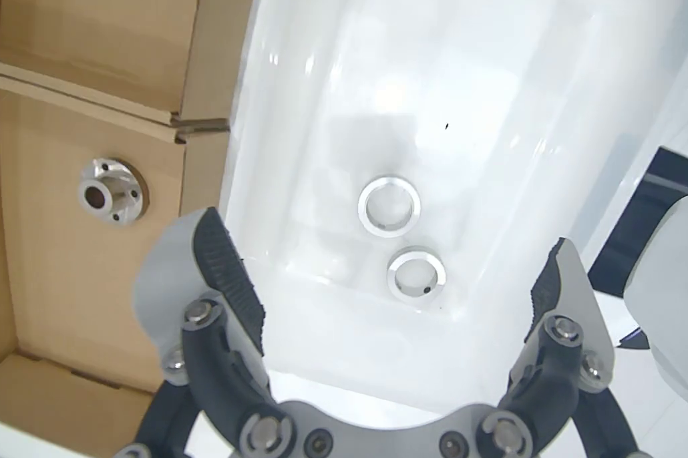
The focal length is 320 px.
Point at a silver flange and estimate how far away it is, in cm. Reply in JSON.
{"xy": [110, 192], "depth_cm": 23.7}
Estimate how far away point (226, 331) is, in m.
0.077
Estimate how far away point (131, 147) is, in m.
0.246
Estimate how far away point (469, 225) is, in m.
0.268
